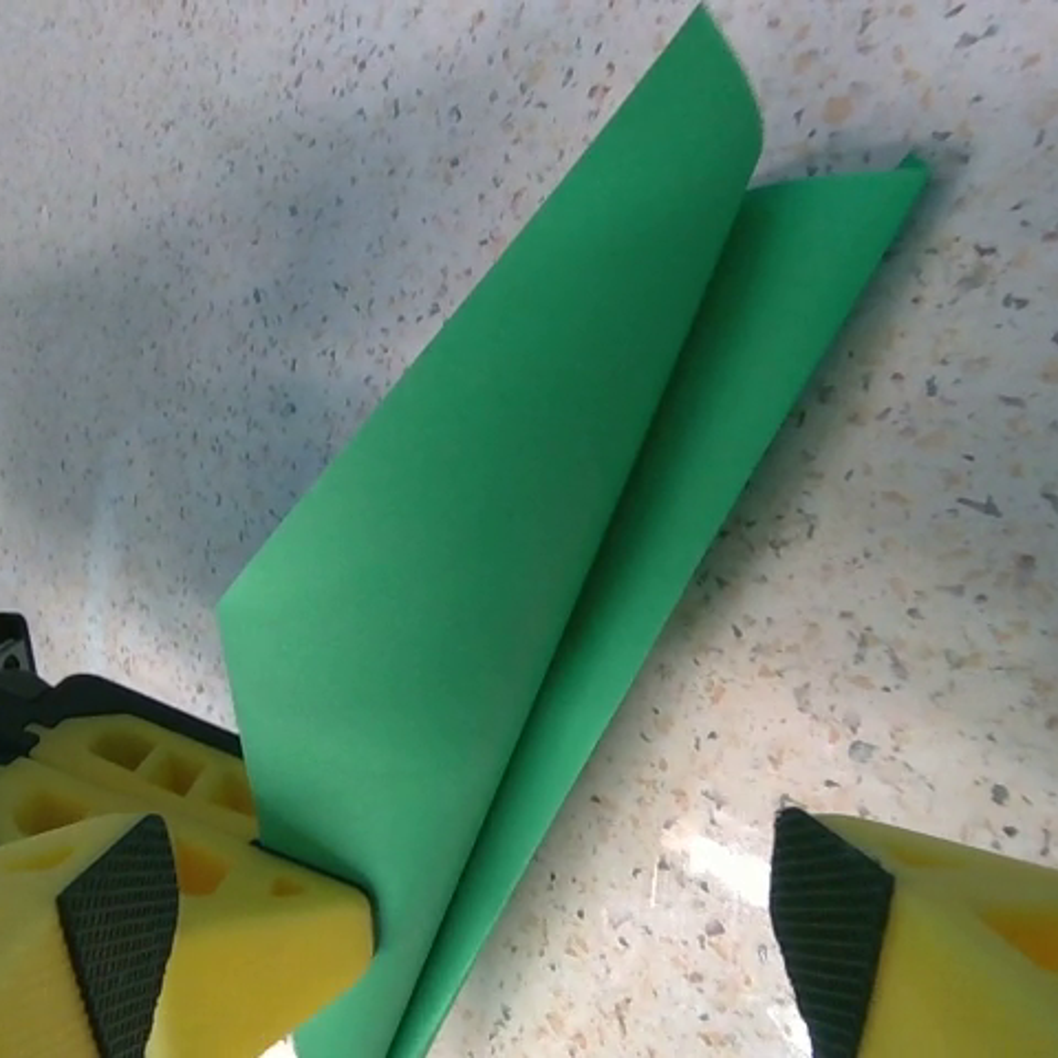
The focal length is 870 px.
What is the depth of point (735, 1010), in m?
0.138
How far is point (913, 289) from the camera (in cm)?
12.0
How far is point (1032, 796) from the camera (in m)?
0.109
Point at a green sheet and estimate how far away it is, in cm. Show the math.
Position in the image: (441, 629)
Endpoints: (303, 860), (747, 88)
Apparent size = sqrt((747 - 303)^2 + (860 - 88)^2) = 891 px
Physical size ≈ 12.7 cm
Depth = focal length * physical size / apparent size = 870 * 12.7 / 891 = 12.4 cm
